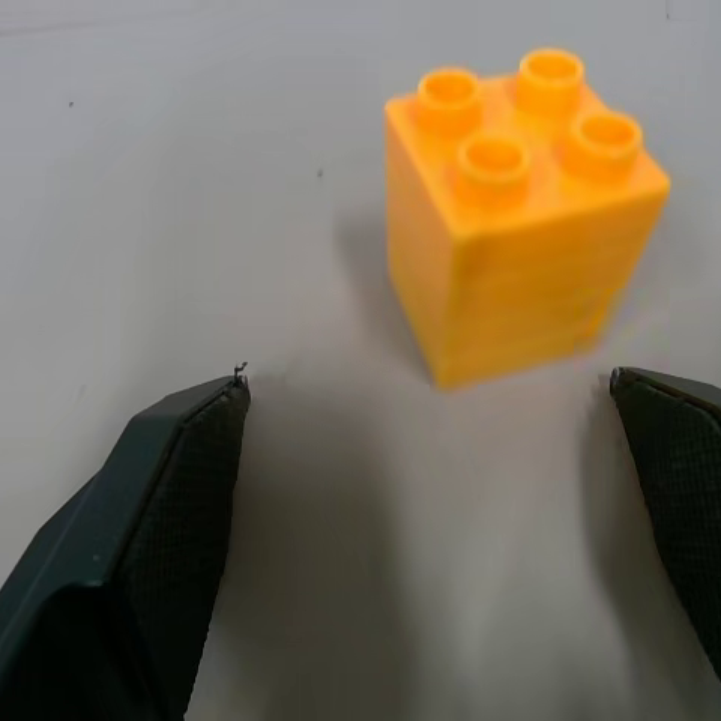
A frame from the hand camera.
Measured from the camera, the yellow-orange cube at (523, 212) is 7.5 cm away.
Side to side, the width of the yellow-orange cube at (523, 212) is about 4.3 cm.
